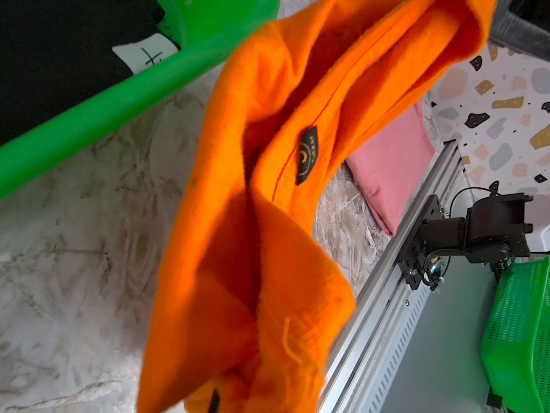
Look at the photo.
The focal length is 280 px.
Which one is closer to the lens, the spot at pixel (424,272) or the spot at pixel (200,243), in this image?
spot at pixel (200,243)
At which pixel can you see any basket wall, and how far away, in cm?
(26,162), 10.9 cm
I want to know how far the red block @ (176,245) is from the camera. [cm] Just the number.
no red block in this image
